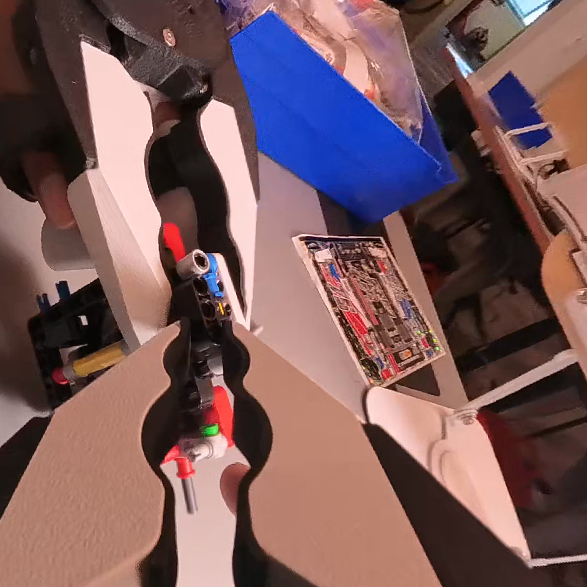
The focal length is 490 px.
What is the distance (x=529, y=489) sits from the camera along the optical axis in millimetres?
1778

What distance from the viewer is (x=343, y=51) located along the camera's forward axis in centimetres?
50.7

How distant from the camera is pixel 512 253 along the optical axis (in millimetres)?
1823

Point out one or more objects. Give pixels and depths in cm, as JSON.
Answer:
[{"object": "sticker sheet", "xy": [367, 307], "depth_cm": 52.9}, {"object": "blue bin", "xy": [321, 114], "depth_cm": 49.3}, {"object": "assembly", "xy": [210, 293], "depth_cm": 15.5}]

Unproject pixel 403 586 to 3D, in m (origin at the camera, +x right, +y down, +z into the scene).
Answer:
(0.014, 0.040, 0.064)

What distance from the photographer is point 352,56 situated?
0.516 metres

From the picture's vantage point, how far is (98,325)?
18.5cm

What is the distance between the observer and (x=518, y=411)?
2061 millimetres

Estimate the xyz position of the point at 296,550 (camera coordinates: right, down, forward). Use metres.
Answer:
(0.000, 0.037, 0.066)

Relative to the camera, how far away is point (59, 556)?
0.060 m

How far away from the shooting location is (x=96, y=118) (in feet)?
0.489
